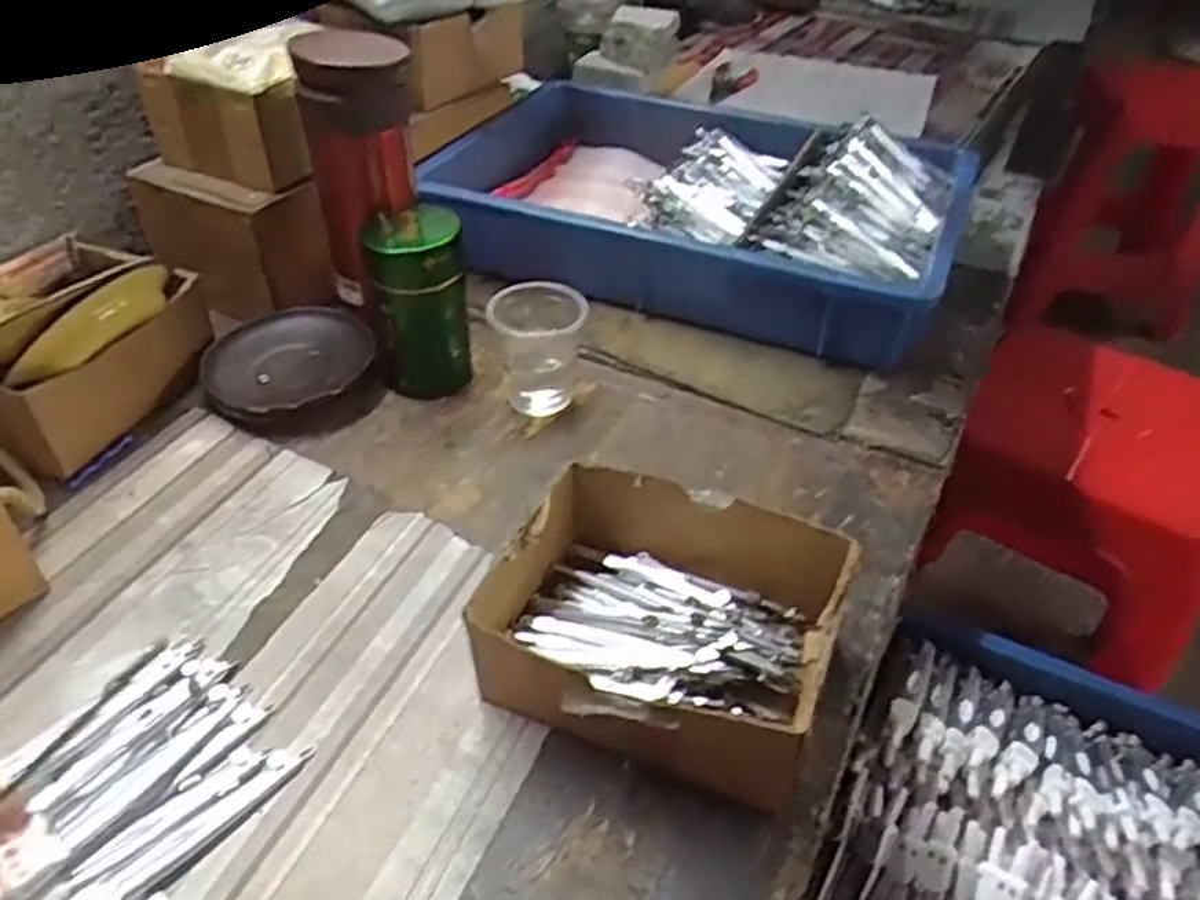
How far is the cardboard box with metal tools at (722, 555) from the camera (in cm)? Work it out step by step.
Edge pixels: (466, 604), (811, 727)
Physical size ≈ 18.4 cm
Size in pixels = √((811 - 466)² + (727 - 604)²) = 366 px
Focal length ≈ 830 px
Depth = focal length × physical size / size in pixels = 830 × 18.4 / 366 = 41.7 cm
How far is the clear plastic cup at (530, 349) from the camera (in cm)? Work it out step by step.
Edge pixels: (536, 280), (536, 418)
Physical size ≈ 9.7 cm
Size in pixels = 418 - 280 = 138 px
Depth = focal length × physical size / size in pixels = 830 × 9.7 / 138 = 58.3 cm
